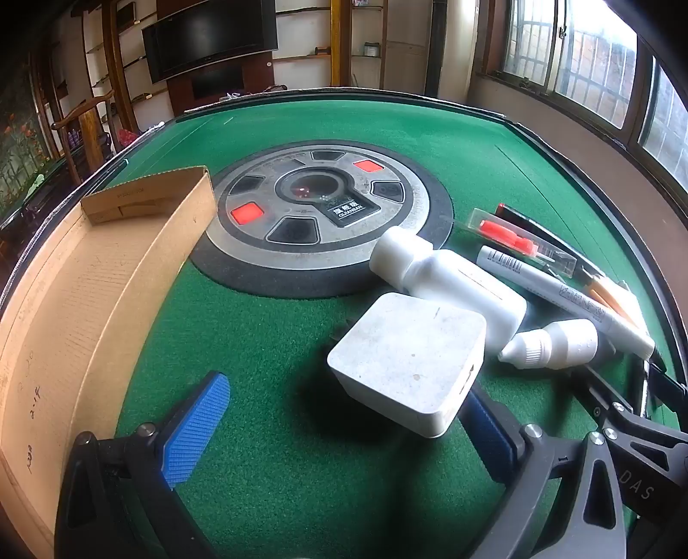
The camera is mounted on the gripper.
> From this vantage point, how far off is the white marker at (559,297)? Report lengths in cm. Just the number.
11.5
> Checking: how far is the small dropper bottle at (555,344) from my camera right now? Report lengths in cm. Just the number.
9.8
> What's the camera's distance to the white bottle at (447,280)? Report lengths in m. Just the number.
0.109
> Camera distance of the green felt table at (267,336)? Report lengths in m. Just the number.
0.128
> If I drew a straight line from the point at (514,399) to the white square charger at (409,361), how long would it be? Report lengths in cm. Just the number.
7.2
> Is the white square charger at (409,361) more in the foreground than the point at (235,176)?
Yes.
